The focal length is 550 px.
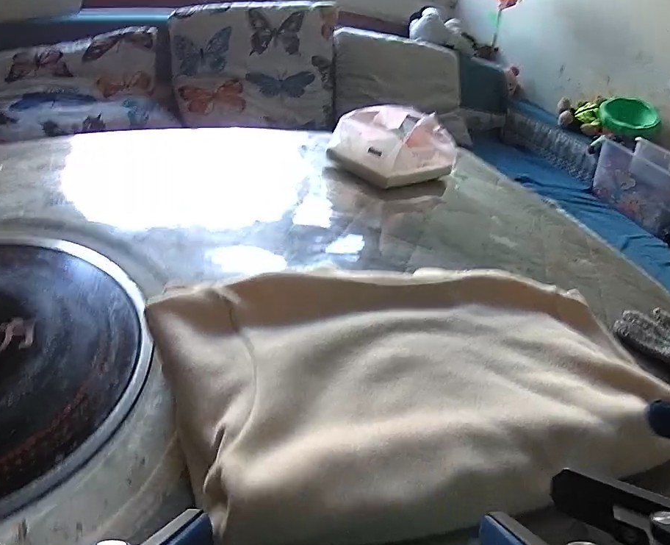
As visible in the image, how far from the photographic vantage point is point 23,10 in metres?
1.496

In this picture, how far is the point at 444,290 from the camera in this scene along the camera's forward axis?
0.312 meters

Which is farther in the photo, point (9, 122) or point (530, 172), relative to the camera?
point (530, 172)

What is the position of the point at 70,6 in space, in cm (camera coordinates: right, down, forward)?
(-90.3, -97.6, 159.1)

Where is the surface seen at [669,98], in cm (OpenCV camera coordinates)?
(134.2, -79.2, 187.2)

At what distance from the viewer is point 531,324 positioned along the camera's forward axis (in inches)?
12.10

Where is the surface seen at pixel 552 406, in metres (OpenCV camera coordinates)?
(0.103, 0.060, 0.238)

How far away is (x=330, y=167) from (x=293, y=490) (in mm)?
422

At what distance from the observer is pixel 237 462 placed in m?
0.162

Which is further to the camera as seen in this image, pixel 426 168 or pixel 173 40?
pixel 173 40

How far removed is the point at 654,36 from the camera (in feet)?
6.178

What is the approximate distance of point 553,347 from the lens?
0.287 meters

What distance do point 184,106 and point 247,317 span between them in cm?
163.0

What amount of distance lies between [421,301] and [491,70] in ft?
7.869

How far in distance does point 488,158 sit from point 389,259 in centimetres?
182.4

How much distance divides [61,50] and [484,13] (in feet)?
7.192

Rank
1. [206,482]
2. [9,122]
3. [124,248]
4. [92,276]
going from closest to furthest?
[206,482], [92,276], [124,248], [9,122]

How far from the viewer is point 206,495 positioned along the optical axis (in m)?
0.163

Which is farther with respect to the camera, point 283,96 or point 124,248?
point 283,96

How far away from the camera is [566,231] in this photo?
0.552 meters

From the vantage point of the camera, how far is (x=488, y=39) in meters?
2.716

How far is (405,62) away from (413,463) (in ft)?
6.821

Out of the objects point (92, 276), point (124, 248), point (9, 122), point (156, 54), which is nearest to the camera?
point (92, 276)
